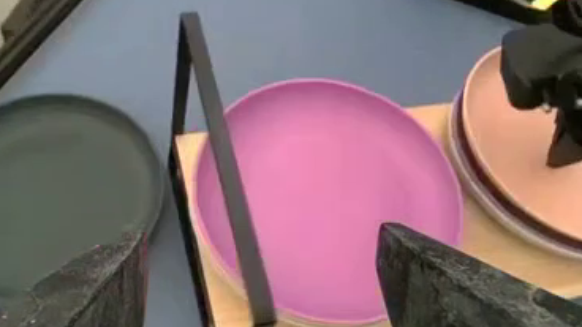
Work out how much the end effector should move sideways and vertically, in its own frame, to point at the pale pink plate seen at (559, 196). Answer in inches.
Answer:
In the tool frame, pointing the fingers straight at the pale pink plate seen at (559, 196) calls for a shift of 10.5 inches to the right and 4.8 inches down.
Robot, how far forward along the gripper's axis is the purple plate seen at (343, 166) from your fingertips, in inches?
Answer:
Still 11.3 inches.
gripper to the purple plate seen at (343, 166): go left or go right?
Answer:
Looks like right.
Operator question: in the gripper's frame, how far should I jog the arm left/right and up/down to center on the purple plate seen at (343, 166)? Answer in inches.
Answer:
In gripper coordinates, pointing the fingers straight at the purple plate seen at (343, 166) calls for a shift of 3.2 inches to the right and 3.7 inches down.
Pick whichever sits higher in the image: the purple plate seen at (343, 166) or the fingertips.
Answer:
The purple plate seen at (343, 166) is higher in the image.
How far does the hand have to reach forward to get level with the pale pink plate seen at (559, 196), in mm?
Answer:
291 millimeters in the pointing direction.
